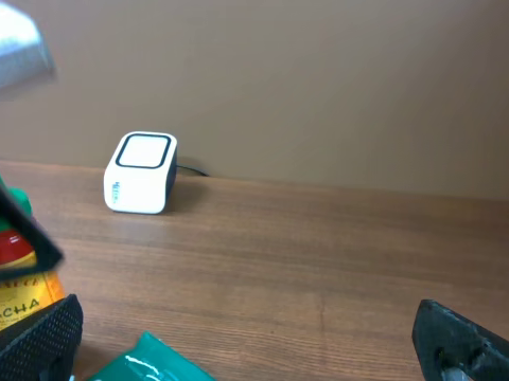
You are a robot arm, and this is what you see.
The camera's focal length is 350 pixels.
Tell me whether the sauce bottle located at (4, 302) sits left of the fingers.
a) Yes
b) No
a) Yes
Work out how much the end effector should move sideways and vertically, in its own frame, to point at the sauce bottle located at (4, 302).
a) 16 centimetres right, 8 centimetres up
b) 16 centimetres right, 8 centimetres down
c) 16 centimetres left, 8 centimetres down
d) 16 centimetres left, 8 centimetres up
c) 16 centimetres left, 8 centimetres down
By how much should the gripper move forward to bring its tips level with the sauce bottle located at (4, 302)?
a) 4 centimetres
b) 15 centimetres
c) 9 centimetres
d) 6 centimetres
c) 9 centimetres
